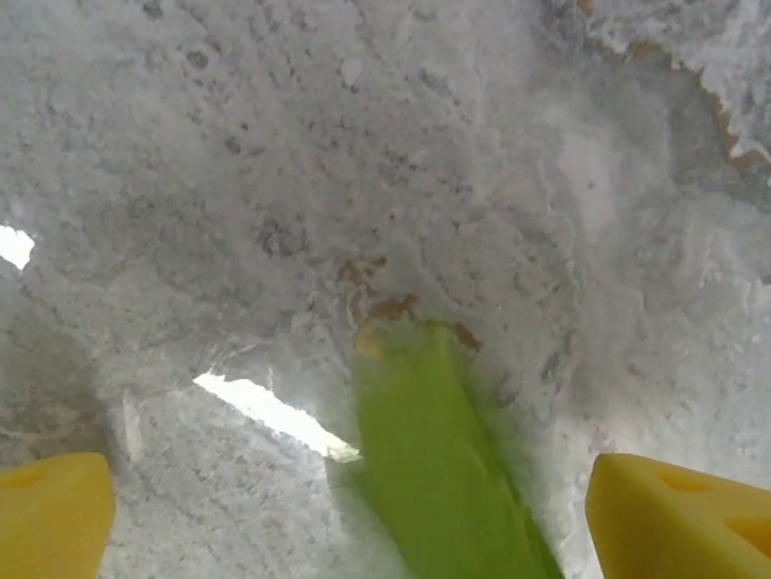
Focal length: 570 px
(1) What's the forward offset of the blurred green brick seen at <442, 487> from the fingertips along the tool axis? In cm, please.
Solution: 0.8 centimeters
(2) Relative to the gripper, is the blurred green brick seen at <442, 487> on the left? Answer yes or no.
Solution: no
